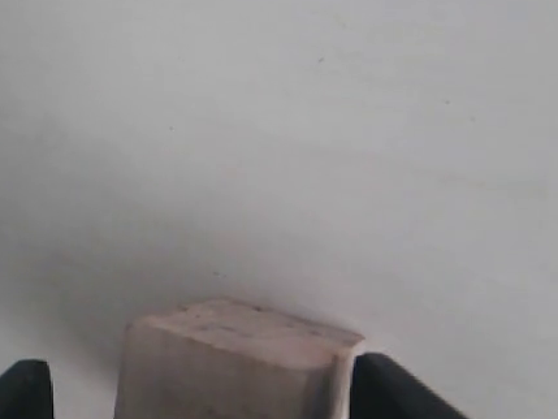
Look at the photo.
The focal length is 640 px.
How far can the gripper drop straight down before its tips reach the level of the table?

0.042m

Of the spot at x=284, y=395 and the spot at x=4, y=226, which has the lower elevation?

the spot at x=4, y=226

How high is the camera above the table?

0.147m

